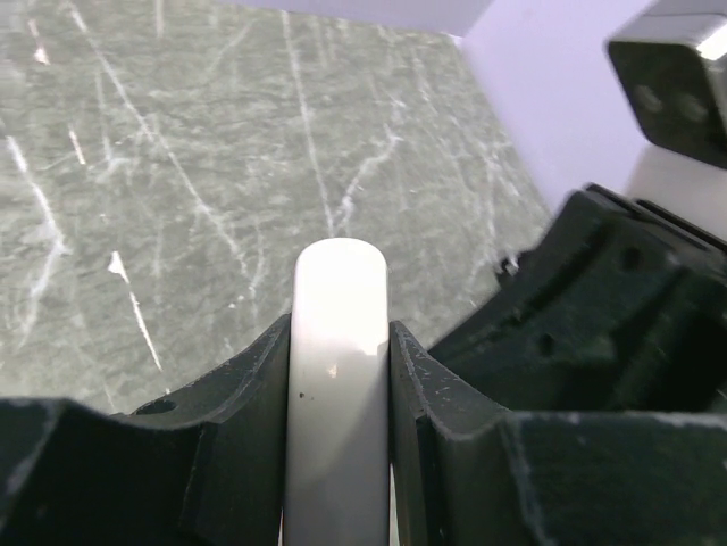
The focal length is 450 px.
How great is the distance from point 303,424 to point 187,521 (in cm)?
5.6

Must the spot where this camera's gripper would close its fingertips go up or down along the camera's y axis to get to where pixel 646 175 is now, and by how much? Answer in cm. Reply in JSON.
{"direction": "up", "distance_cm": 5.1}

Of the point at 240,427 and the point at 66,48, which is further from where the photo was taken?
the point at 66,48

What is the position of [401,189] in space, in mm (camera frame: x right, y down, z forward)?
(47, -103, 532)

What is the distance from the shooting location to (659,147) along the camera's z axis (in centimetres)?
14.1

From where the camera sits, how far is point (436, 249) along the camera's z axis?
1.716ft

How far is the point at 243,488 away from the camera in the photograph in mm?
79

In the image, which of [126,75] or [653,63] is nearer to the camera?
[653,63]

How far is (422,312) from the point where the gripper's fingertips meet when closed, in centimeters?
33.2

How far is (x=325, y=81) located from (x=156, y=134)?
0.229 m

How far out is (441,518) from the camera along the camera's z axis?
6.4 centimetres

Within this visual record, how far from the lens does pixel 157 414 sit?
71mm

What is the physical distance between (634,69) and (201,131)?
1.251 ft

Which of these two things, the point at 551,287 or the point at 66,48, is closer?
the point at 551,287

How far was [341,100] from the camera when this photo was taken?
0.540 m

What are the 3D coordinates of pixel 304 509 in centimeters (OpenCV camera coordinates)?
(-1.4, 5.8, 11.1)

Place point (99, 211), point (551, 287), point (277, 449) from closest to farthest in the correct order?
point (277, 449) < point (551, 287) < point (99, 211)

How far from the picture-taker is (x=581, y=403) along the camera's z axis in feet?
0.446

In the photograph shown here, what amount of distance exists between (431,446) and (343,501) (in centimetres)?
6.0

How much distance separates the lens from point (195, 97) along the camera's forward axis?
1.416ft

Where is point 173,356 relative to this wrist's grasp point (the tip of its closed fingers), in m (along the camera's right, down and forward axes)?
(-0.135, 0.042, 0.181)

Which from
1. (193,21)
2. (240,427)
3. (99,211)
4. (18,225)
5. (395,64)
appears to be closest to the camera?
(240,427)

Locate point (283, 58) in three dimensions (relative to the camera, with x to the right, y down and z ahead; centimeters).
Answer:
(-9.2, -25.3, 51.5)

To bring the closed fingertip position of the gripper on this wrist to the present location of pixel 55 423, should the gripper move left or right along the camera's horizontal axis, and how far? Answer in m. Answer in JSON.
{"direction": "left", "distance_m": 0.019}

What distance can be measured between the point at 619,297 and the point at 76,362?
0.321 meters

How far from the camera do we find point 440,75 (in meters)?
0.681

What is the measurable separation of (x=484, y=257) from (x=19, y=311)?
1.544 ft
